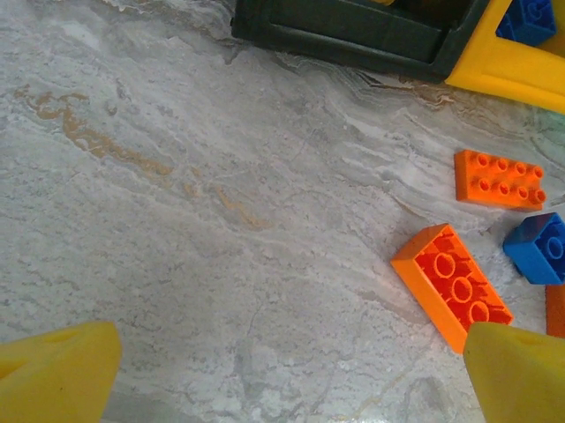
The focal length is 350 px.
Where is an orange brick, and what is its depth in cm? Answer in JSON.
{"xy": [434, 264], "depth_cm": 17.4}
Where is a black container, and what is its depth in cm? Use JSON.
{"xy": [367, 34], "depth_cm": 17.0}
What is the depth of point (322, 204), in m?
0.184
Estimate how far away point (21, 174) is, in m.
0.141
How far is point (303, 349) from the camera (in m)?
0.166
